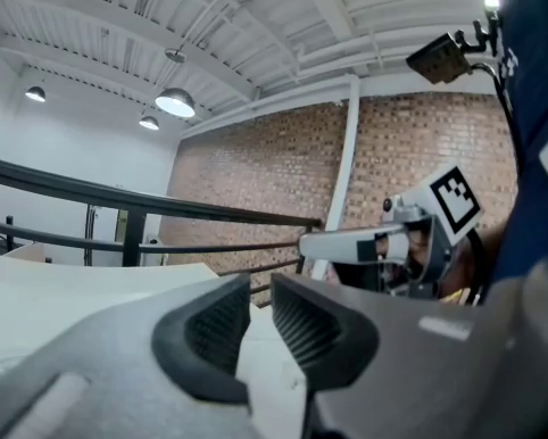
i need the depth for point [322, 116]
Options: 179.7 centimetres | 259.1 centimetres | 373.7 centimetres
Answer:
179.7 centimetres
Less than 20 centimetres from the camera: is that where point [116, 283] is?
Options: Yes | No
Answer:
No
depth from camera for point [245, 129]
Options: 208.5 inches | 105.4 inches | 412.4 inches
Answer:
105.4 inches
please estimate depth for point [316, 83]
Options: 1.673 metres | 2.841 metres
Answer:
1.673 metres
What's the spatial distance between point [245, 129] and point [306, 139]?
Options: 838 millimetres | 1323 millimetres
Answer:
1323 millimetres
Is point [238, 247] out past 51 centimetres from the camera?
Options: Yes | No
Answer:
Yes
